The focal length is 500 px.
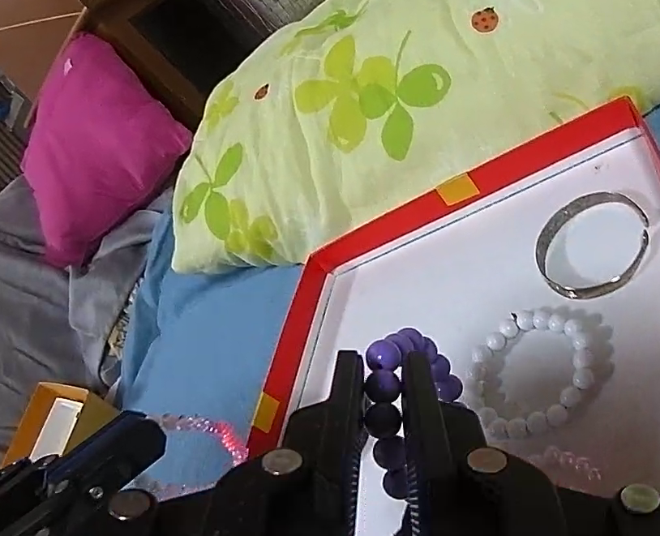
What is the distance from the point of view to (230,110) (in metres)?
0.515

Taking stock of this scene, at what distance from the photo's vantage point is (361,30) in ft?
1.250

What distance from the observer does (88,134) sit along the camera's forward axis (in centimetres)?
79.6

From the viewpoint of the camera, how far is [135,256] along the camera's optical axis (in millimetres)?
788

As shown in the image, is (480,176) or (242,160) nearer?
(480,176)

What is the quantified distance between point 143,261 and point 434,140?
1.912ft

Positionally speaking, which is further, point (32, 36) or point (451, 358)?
point (32, 36)

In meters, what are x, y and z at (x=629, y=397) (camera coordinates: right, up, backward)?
(0.119, -0.055, -0.170)

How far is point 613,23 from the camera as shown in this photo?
0.230 metres

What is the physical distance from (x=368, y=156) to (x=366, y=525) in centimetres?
26.4

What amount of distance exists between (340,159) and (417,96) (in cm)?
8.7

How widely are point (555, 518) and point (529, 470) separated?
13mm

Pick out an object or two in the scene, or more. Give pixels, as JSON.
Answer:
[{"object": "purple bead bracelet", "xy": [382, 355]}]

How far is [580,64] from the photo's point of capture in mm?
255

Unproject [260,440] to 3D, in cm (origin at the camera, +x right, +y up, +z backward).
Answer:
(-4.6, -11.2, -30.8)

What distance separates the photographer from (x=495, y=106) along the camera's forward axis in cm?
30.1

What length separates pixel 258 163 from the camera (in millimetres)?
442

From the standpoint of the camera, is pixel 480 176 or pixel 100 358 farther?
pixel 100 358
